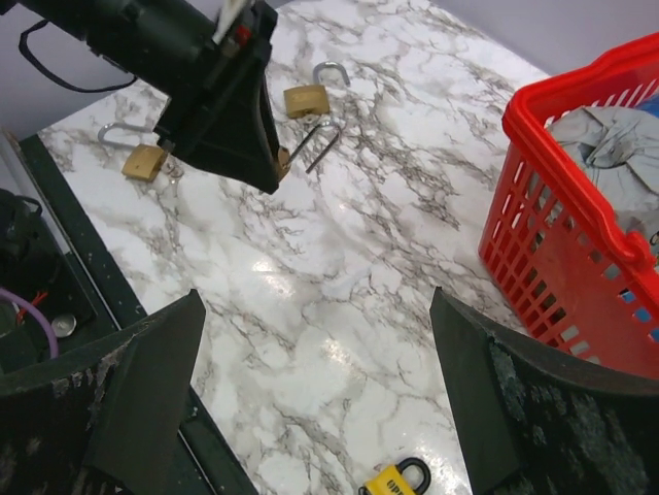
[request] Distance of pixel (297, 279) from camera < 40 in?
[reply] Yes
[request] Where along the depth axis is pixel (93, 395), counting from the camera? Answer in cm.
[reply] 8.1 cm
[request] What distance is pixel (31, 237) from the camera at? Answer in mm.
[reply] 480 mm
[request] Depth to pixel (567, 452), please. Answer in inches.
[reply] 2.5 in
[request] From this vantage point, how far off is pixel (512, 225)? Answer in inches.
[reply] 15.6 in
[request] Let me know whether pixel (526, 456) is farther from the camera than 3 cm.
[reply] Yes
